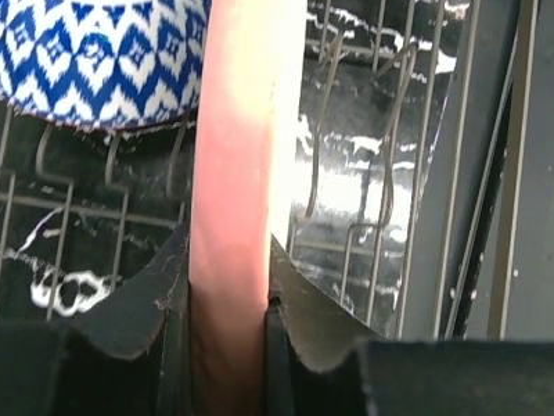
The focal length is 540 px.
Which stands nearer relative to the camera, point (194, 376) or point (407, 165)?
point (194, 376)

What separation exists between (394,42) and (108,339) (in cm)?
29.0

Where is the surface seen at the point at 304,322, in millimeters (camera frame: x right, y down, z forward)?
(4, 17, 85)

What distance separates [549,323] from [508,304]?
26 millimetres

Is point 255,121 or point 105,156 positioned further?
point 105,156

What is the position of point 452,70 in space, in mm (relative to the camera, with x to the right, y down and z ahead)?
(105, -83, 325)

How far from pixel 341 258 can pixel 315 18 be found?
14.2cm

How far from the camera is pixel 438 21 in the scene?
285mm

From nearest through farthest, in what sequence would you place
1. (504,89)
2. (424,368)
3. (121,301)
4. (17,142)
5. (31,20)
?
(424,368), (121,301), (31,20), (17,142), (504,89)

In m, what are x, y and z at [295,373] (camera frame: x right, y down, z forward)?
(0.002, 0.021, 0.072)

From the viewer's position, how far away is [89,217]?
0.992 feet

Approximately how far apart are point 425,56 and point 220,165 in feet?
0.863

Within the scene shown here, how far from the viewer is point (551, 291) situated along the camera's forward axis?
1.071 feet

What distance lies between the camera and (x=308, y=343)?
0.074 meters

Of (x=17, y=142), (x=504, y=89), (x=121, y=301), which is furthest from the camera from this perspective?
(x=504, y=89)

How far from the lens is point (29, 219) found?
0.299 metres

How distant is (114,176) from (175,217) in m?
0.042

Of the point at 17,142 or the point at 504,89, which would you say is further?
the point at 504,89

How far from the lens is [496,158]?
12.94 inches

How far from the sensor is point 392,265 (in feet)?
1.053

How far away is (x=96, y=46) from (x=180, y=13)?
1.43 inches

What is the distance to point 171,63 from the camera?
8.18 inches

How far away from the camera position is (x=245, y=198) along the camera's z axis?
0.095 metres
